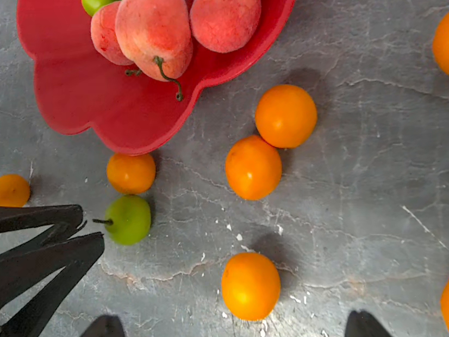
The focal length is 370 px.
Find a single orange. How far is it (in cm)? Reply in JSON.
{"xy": [250, 284], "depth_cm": 18.6}
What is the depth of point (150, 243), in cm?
26.0
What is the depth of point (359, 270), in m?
0.19
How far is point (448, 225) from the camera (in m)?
0.17
